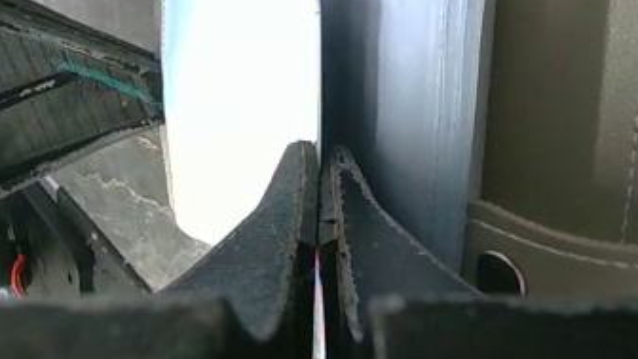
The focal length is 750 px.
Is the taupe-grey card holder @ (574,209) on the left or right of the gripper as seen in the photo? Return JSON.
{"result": "right"}
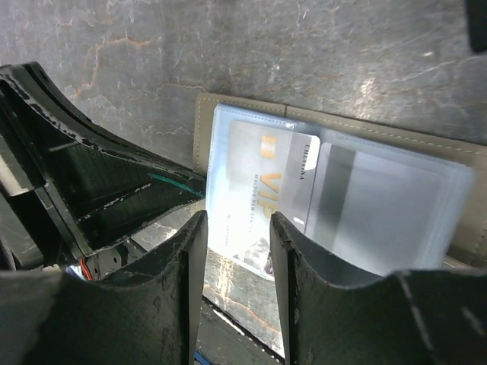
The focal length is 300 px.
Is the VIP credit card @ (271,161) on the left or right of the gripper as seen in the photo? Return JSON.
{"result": "right"}
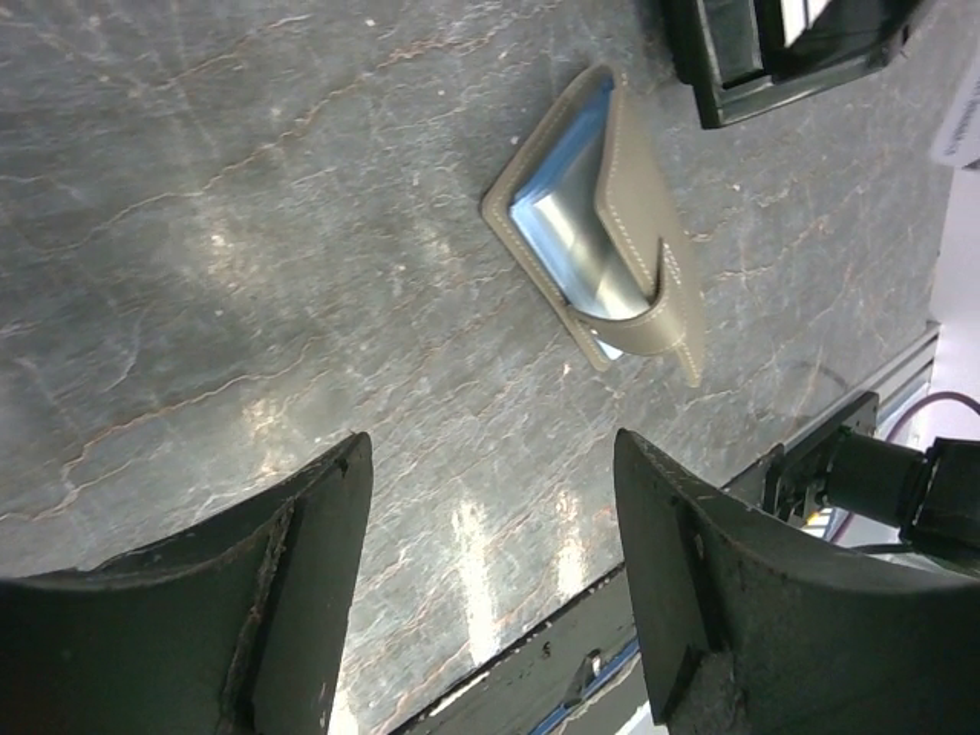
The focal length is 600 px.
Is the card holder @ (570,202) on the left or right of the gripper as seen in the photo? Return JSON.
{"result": "right"}
